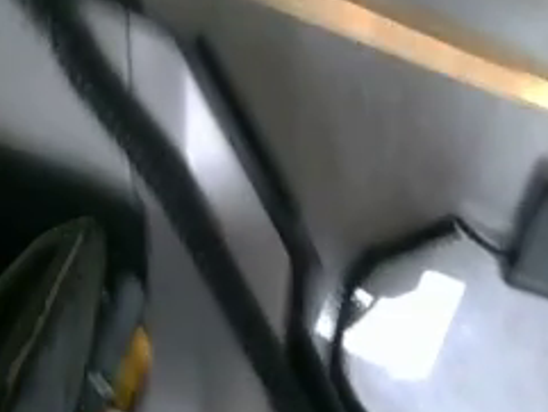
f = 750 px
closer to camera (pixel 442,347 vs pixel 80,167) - pixel 80,167
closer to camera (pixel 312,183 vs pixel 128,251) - pixel 128,251
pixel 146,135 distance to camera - 398 mm
